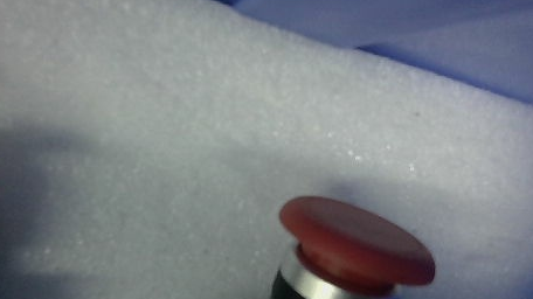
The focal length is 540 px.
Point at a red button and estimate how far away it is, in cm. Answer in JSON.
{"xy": [362, 252], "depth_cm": 13.6}
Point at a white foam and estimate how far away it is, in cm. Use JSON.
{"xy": [139, 124], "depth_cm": 17.1}
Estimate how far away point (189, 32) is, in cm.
16.9
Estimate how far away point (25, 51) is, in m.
0.164
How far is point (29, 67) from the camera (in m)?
0.165
